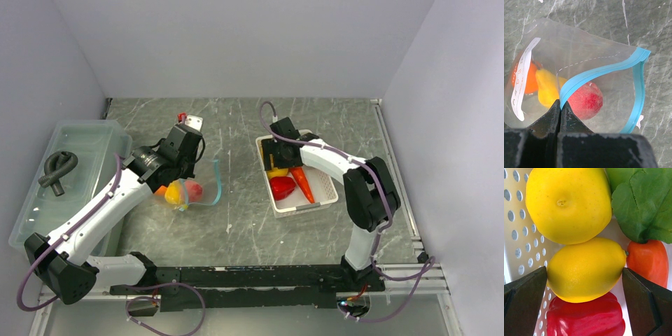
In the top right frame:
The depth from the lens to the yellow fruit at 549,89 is 27 centimeters.
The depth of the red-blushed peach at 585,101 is 23 centimeters.
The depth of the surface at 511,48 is 36 centimeters.
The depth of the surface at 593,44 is 34 centimeters.
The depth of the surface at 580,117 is 24 centimeters.
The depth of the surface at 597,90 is 25 centimeters.
